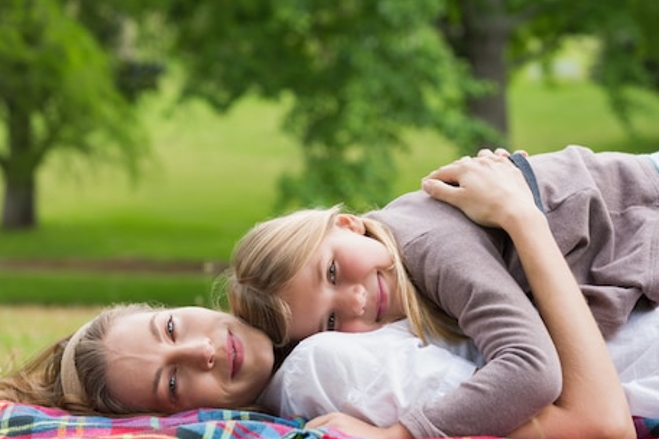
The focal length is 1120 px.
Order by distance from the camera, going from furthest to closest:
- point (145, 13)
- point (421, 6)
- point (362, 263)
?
point (145, 13) > point (421, 6) > point (362, 263)

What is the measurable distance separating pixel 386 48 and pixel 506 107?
3874 mm

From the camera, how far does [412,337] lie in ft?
12.6

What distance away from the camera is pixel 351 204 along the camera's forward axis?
1409 cm

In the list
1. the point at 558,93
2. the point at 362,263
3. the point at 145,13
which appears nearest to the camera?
the point at 362,263

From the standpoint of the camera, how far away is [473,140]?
15.0 meters

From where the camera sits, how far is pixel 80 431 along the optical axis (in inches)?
143

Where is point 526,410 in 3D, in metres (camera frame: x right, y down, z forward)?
(0.61, 0.59, 3.44)

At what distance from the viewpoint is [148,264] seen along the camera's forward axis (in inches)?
826

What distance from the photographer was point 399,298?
12.6ft

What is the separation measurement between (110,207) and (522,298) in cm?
2553

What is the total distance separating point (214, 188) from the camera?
2955 cm

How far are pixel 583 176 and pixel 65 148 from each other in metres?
15.5

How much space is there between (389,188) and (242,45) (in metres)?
3.11

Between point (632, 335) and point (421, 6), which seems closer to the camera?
point (632, 335)

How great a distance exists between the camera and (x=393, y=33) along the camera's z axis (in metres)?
14.0

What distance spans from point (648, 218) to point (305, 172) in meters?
10.9

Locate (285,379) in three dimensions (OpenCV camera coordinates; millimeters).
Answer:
(-151, 549, 3830)

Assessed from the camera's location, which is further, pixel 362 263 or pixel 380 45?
pixel 380 45

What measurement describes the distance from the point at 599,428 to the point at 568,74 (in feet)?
135

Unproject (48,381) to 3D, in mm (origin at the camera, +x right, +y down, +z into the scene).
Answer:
(-1081, 625, 4288)

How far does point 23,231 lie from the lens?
23.9 metres
